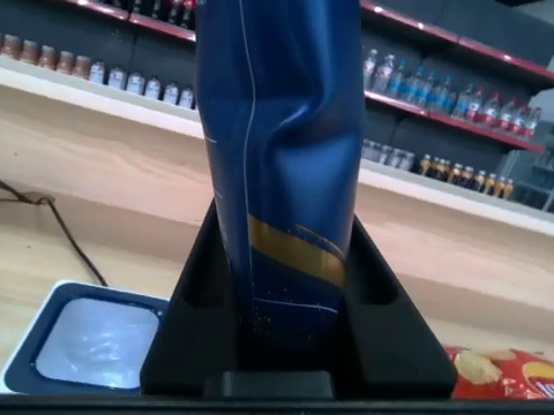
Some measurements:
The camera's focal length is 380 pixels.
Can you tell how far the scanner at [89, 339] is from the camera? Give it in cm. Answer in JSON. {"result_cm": 23.1}
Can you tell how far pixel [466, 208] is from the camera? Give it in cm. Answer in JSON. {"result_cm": 56.4}
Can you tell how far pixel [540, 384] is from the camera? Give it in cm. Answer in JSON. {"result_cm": 36.1}
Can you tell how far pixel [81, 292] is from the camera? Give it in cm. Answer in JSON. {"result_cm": 26.1}
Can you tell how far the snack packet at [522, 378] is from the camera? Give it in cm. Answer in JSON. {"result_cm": 36.6}
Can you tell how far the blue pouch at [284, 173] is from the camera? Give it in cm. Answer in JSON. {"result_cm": 6.1}
